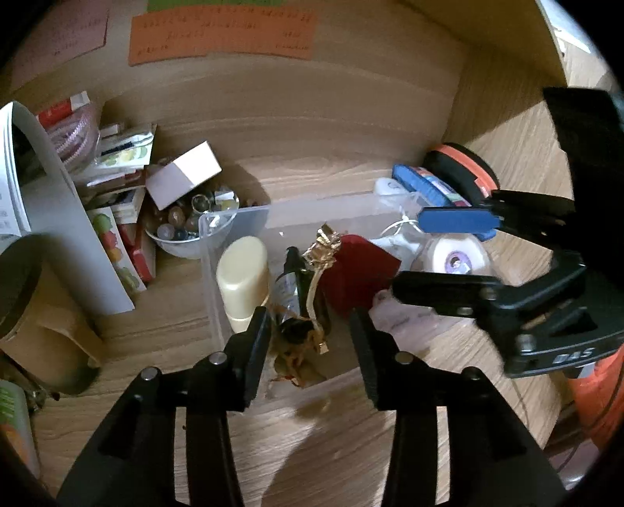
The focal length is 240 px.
Tell me how far into the scene the dark gold-ribboned bottle seen at <293, 289> sits, measured from the camera.
a. 7.4 inches b. 11.3 inches c. 17.3 inches d. 26.4 inches
a.
Identify whichever of the wooden desk seen at <332, 449> and the spot at pixel <461, 238> lies farther from the camera.
a. the wooden desk seen at <332, 449> b. the spot at pixel <461, 238>
b.
Say how far the dark gold-ribboned bottle seen at <293, 289> is from the wooden desk seen at <332, 449>.
a. 2.7 inches b. 1.4 inches c. 0.7 inches d. 5.3 inches
d.
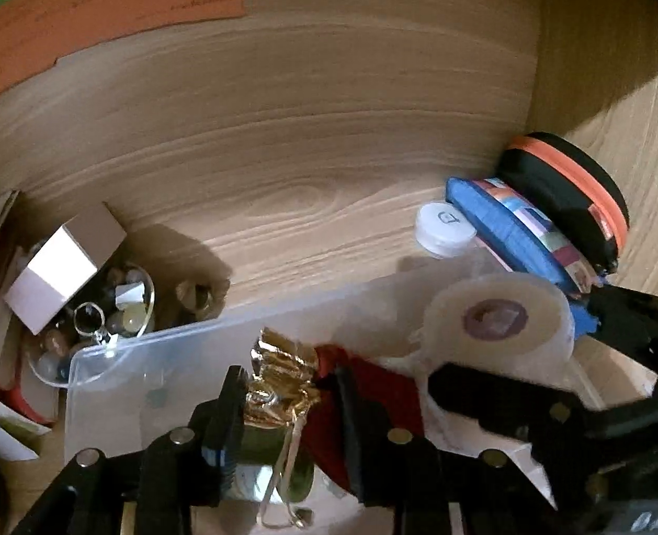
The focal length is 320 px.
Tell me how far into the scene the pink box seen at <65, 265> sits, measured from the camera.
a. 3.4 inches b. 5.1 inches
b.
Identify whichever of the spot at pixel <338, 47> and the spot at pixel <348, 194> lies farther from the camera.
a. the spot at pixel <338, 47> b. the spot at pixel <348, 194>
b.
Say how far the spot at pixel <145, 247> is from the pink box seen at <65, 265>.
a. 1.5 inches b. 5.8 inches c. 3.7 inches d. 2.3 inches
c.
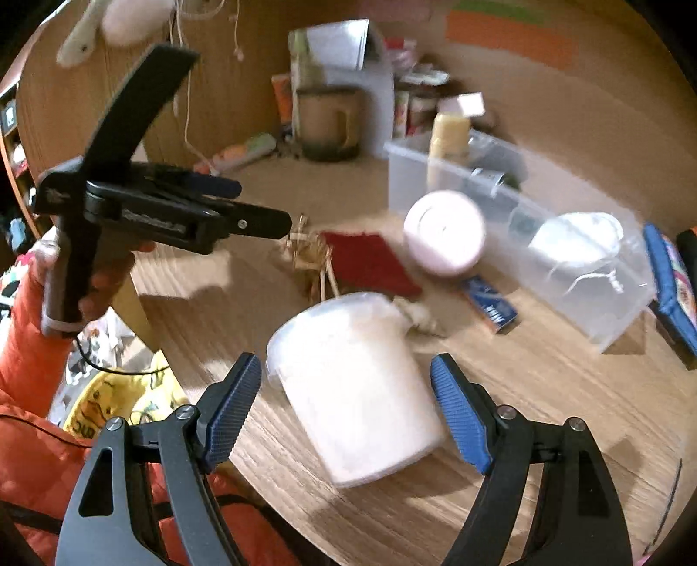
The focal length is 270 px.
Tell me how far into the scene the spot at pixel <443, 186> sits, measured from the camera.
a. 4.3 inches b. 7.9 inches
b.
Identify whichever of the spot at pixel <255, 186> and the white lidded tub seen at <353, 388> lies farther from the camera.
a. the spot at pixel <255, 186> b. the white lidded tub seen at <353, 388>
a.
Say how far the white lidded tub seen at <353, 388> is from the spot at pixel <255, 186>.
a. 8.9 inches b. 6.3 inches c. 4.5 inches d. 12.5 inches
d.
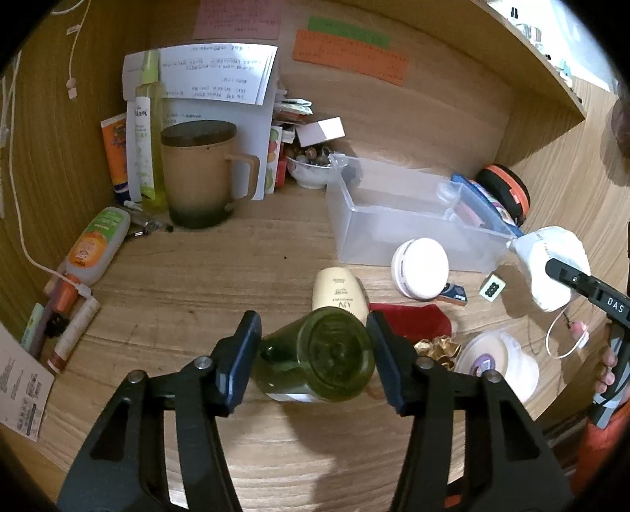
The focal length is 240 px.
Tell me how far into the scene the dark green bottle seen at <315, 354> sits, measured from the camera.
a. 1.6 inches b. 3.4 inches c. 0.7 inches d. 7.1 inches
b.
Say how far the spot at pixel <272, 170> is from the red cloth seen at <409, 321>.
a. 10.6 inches b. 21.0 inches c. 2.7 inches d. 5.4 inches
a.
